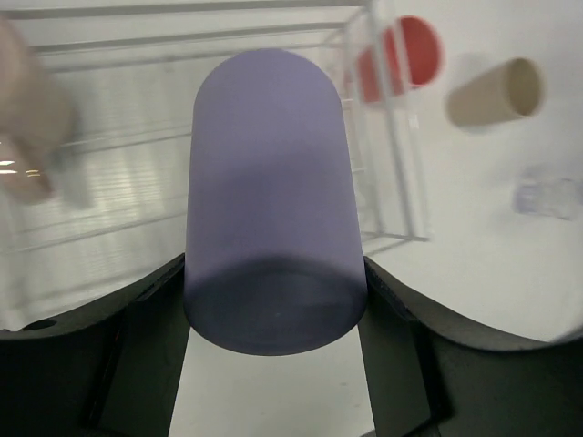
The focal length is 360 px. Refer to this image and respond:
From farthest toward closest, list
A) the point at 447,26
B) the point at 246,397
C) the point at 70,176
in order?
the point at 447,26, the point at 246,397, the point at 70,176

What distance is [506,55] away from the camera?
60.0cm

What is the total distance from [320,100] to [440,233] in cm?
46.9

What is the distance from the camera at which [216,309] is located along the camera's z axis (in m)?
0.112

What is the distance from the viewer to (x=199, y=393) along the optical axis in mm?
415

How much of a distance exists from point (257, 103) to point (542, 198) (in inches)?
27.27

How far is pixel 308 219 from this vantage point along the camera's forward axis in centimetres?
10.8

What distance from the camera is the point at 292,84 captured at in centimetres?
13.6

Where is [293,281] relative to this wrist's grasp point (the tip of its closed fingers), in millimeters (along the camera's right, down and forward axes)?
(7, 1, -43)

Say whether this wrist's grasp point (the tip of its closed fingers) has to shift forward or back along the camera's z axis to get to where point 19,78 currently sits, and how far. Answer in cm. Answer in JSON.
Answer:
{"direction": "forward", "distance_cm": 7.2}

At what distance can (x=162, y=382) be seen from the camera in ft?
0.347

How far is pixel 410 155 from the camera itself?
527 mm

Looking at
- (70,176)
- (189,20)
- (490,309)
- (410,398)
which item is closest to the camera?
(410,398)

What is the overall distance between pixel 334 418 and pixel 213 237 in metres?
0.468

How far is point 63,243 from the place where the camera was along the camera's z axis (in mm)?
361

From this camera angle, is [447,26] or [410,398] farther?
[447,26]

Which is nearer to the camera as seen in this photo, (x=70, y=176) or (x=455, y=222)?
(x=70, y=176)

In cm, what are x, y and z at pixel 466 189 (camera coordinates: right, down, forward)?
(28.3, -5.0, 56.9)

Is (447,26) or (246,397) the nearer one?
(246,397)

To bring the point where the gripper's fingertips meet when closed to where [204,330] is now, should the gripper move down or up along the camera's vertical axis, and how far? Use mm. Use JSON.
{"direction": "down", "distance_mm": 19}

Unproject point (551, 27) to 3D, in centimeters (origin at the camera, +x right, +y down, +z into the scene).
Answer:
(47.6, -35.2, 64.3)

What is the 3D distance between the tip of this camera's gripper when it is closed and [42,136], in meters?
0.255

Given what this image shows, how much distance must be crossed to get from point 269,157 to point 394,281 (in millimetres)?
56

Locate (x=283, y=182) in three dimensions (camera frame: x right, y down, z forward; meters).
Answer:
(-0.002, -0.012, 0.111)

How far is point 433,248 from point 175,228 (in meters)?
0.377

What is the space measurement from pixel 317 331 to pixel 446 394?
6.5 cm

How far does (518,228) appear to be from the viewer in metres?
0.615
